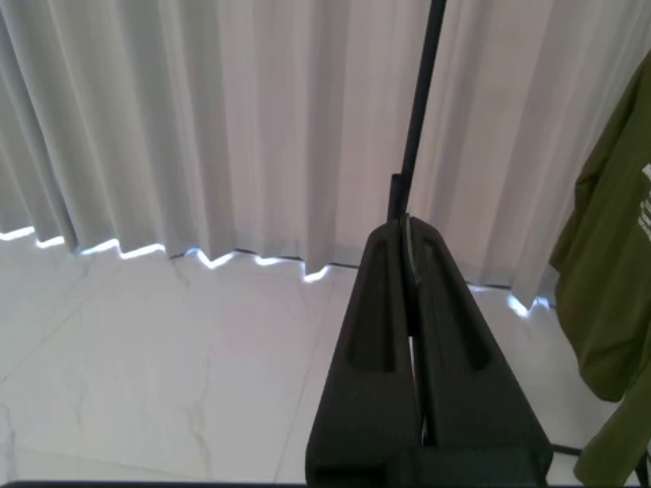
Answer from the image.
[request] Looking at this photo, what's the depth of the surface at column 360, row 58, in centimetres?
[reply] around 134 cm
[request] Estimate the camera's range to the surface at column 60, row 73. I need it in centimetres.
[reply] around 145 cm
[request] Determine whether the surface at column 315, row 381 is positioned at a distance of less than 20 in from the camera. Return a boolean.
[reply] false
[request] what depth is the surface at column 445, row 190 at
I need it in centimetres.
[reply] around 151 cm
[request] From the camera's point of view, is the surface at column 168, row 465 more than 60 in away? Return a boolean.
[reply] false
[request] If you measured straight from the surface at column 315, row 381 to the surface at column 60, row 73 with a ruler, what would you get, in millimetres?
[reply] around 1245 mm
